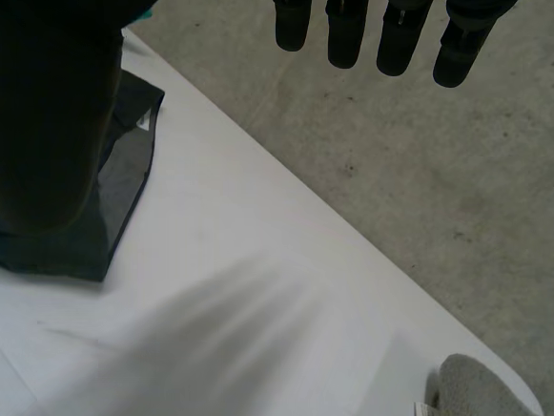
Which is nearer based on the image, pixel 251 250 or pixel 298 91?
pixel 251 250

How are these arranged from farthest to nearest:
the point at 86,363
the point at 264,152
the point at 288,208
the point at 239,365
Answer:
the point at 264,152 > the point at 288,208 > the point at 239,365 > the point at 86,363

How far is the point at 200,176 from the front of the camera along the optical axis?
1.536 ft

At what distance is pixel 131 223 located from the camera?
32.5cm

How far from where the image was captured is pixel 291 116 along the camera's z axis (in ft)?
2.248

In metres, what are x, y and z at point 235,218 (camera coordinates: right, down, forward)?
(-0.048, 0.011, 0.437)

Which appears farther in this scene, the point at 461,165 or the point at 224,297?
the point at 461,165

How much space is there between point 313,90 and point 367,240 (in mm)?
281

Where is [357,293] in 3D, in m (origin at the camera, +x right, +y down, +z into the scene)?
(0.100, 0.106, 0.470)

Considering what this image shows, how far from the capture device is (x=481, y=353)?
0.562 metres

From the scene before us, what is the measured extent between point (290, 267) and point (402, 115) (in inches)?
13.22

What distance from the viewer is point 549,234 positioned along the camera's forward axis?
0.541m

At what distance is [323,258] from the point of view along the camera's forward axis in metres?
0.493

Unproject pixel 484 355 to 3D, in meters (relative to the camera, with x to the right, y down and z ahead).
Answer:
(0.311, 0.221, 0.563)

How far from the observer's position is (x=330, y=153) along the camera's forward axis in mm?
664

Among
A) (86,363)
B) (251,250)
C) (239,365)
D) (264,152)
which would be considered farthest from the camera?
(264,152)

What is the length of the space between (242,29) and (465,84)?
404mm

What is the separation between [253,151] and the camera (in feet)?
2.176

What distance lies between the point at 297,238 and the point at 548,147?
378mm

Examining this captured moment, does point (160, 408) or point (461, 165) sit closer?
point (160, 408)

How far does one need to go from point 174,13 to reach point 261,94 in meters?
0.267

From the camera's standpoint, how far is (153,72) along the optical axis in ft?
2.209

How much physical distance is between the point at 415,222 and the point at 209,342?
1.472 ft
